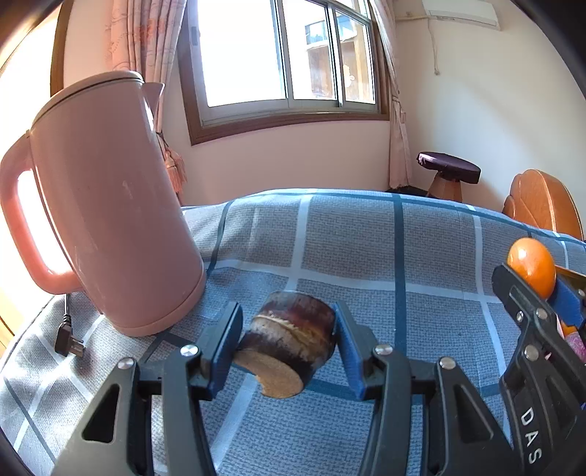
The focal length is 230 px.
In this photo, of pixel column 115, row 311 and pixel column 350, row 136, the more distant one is pixel column 350, row 136.
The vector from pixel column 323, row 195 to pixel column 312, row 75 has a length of 142.2 cm.
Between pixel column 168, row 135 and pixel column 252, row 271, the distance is 79.5 cm.
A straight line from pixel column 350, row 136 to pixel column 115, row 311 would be 170.2 cm long.
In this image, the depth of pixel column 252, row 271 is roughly 23.4 cm.
